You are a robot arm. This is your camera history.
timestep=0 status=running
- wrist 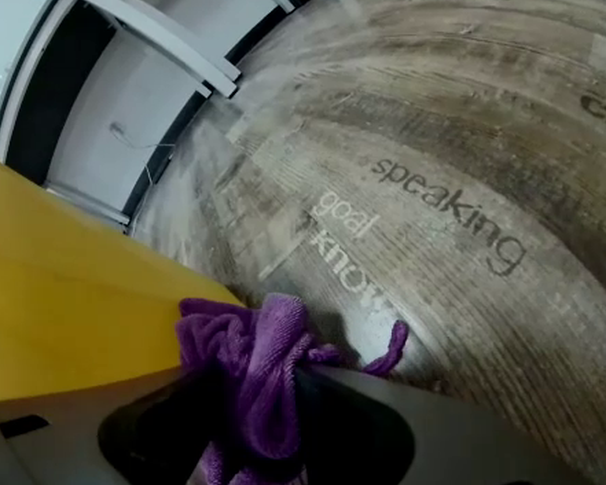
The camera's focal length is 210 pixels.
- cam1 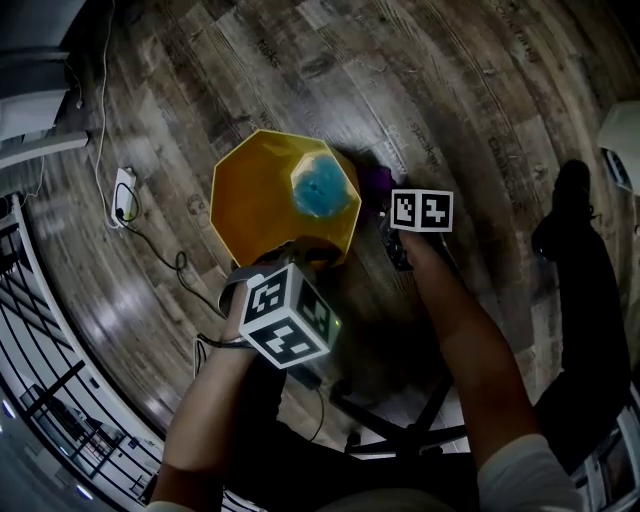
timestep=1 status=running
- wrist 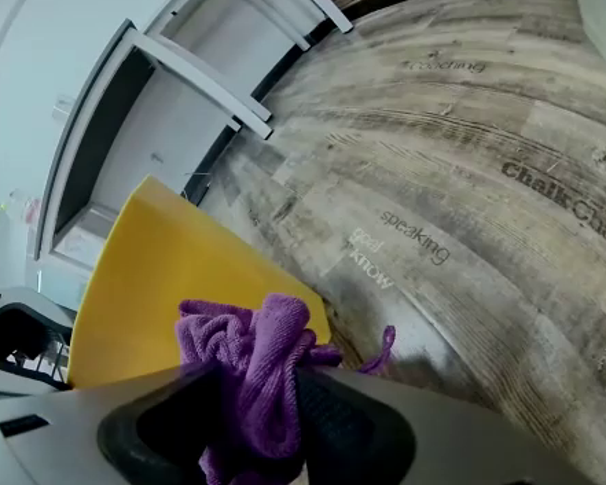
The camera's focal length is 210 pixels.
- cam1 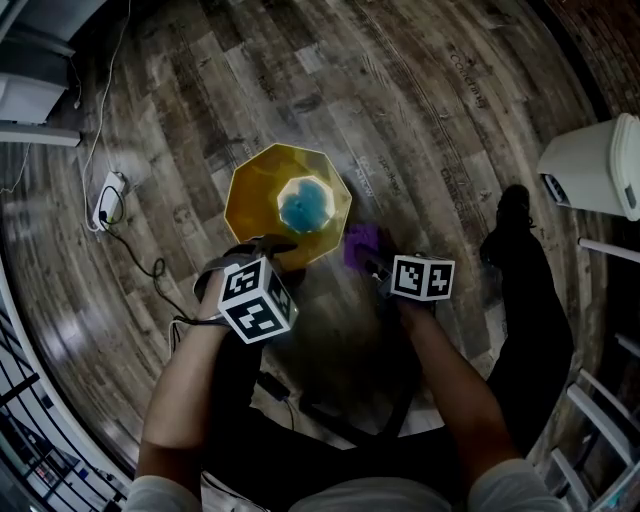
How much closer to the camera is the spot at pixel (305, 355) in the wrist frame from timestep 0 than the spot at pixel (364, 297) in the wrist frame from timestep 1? 7.6 inches
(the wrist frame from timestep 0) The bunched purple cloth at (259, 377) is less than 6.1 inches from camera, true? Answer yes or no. Yes
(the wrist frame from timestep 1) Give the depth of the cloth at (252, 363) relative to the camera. About 3.4 inches
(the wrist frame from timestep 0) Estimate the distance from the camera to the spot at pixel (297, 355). About 3.7 inches
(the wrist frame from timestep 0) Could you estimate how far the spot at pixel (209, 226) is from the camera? About 11.9 inches
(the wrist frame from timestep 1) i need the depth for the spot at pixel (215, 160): About 56.8 inches
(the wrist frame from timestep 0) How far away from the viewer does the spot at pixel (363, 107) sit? About 8.1 inches
